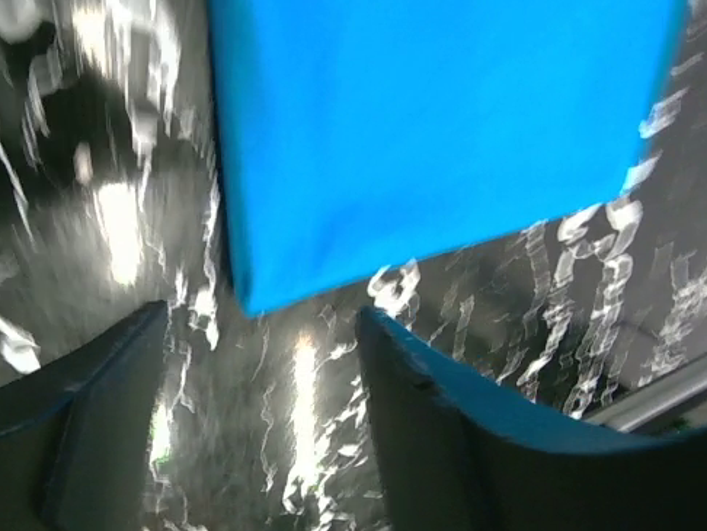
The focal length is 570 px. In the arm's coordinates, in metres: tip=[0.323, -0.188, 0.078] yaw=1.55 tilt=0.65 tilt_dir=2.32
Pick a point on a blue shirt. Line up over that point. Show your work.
Blue shirt: at (442, 67)
Spot straight below the gripper: (175, 231)
Offset right in the image ~ 0.105 m
Offset up in the image ~ 0.053 m
Image right, in the arm's axes = (cos(yaw), sin(yaw)) = (cos(1.55), sin(1.55)) = (0.021, 1.000)
Image up, in the arm's axes = (-sin(yaw), cos(yaw)) = (-1.000, 0.021)
Move = offset right * image right + offset up * image up = 0.105 * (0.021, 1.000) + 0.053 * (-1.000, 0.021) = (-0.051, 0.106) m
Goal = tip + move = (0.323, -0.188) + (-0.051, 0.106) = (0.272, -0.082) m
Distance to move = sqrt((-0.051)**2 + 0.106**2) = 0.118 m
Already lined up (within 0.02 m)? 0.118 >= 0.02, so no
